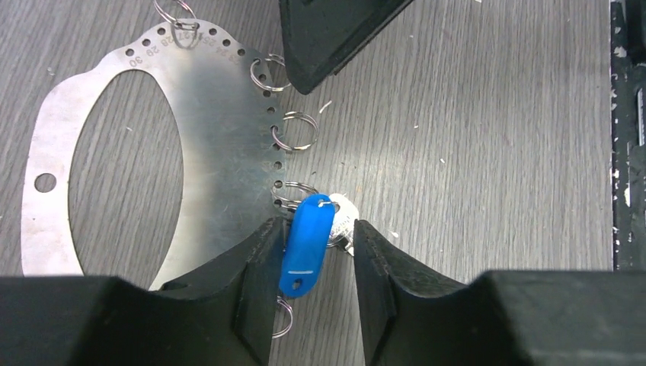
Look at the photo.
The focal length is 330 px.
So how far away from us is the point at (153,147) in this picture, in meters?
I'd say 0.159 m.

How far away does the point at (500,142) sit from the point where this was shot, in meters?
Roughly 0.187 m from the viewpoint.

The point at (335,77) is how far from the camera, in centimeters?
Estimated at 18.0 cm.

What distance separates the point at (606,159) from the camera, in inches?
7.7 in.

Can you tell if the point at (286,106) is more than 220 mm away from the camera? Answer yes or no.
no

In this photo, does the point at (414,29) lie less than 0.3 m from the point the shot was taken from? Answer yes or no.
yes

